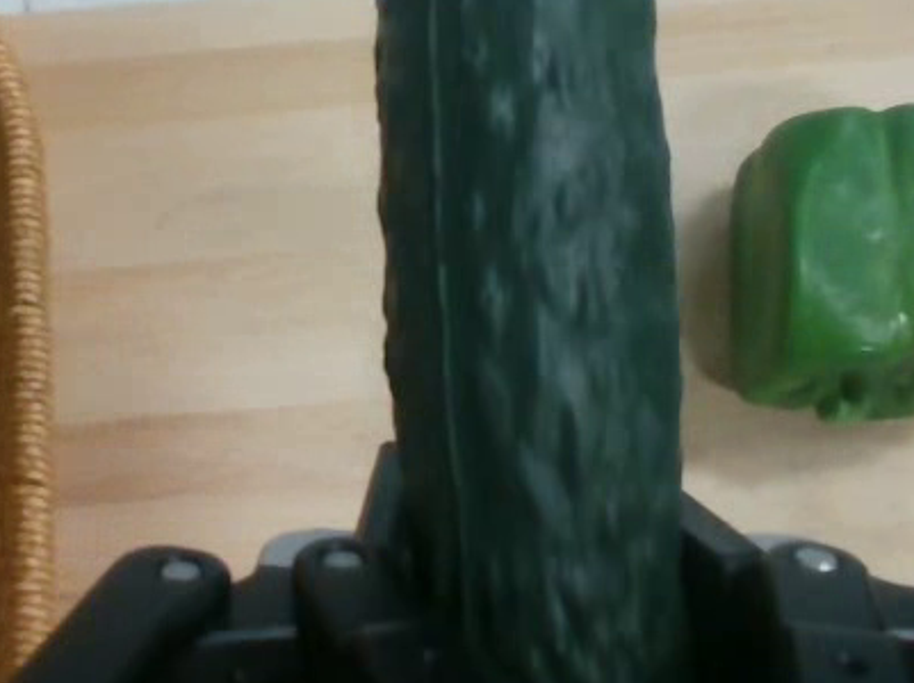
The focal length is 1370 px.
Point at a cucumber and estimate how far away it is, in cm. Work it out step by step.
Pixel: (523, 146)
Edge pixels: (384, 229), (671, 217)
Size in pixels = √((671 - 384)² + (229 - 217)²) = 287 px
Physical size ≈ 3.0 cm
Depth = focal length · physical size / size in pixels = 1370 · 3.0 / 287 = 14.3 cm
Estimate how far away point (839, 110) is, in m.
0.369
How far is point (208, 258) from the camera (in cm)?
42.1
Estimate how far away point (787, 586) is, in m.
0.127
